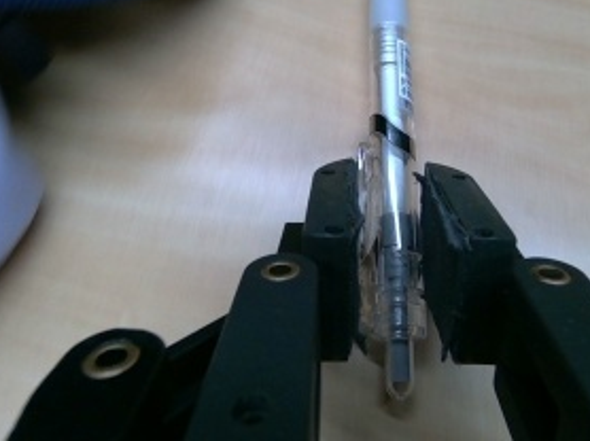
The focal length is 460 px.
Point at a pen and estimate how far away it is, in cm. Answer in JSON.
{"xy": [391, 300], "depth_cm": 8.8}
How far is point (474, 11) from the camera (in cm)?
15.0
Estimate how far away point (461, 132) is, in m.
0.129
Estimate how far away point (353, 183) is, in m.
0.092
